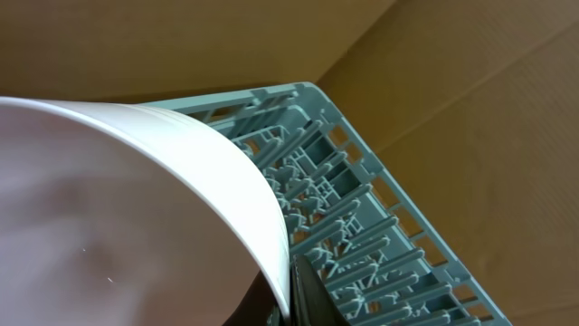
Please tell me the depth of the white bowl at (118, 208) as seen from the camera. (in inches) ~5.1 inches.
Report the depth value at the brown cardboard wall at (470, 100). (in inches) ~18.9 inches.
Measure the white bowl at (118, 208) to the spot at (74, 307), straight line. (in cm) ~4.6 centimeters.
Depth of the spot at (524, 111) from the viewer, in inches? ~17.6 inches.
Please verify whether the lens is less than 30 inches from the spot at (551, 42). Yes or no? Yes.
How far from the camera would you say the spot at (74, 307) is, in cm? ~12.7 centimeters.
